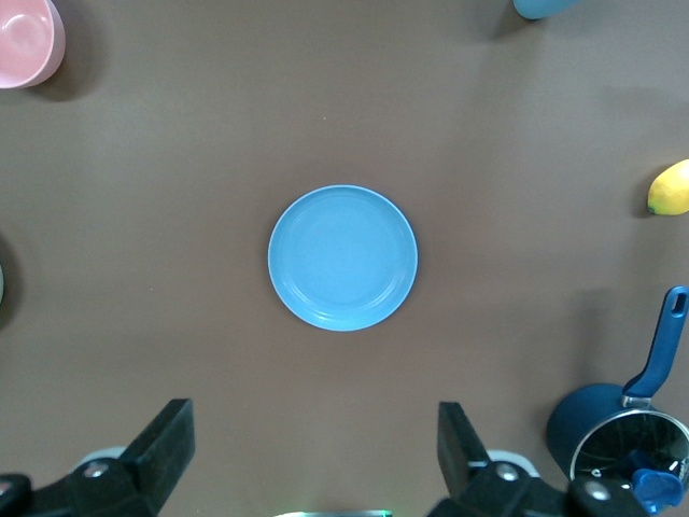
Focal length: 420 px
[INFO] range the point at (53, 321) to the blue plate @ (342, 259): 43.3 centimetres
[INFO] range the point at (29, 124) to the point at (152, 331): 31.9 centimetres
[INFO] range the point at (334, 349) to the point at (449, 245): 22.4 centimetres
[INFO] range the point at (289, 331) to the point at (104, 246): 28.4 centimetres
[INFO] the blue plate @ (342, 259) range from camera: 57.9 centimetres
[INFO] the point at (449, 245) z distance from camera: 58.1 centimetres
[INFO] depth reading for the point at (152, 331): 60.5 centimetres
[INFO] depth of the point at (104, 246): 57.9 centimetres
